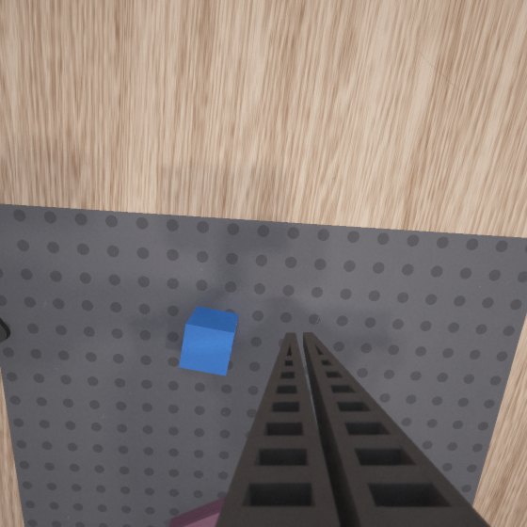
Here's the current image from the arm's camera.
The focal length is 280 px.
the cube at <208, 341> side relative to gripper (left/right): Left.
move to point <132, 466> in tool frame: 12.6 centimetres to the left, 15.6 centimetres down, 7.3 centimetres forward.
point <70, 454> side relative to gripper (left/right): Left.
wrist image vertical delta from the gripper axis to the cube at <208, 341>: 2.7 centimetres down.
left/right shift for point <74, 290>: 15.1 centimetres to the left.
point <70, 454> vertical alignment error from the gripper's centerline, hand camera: 14.4 centimetres down.
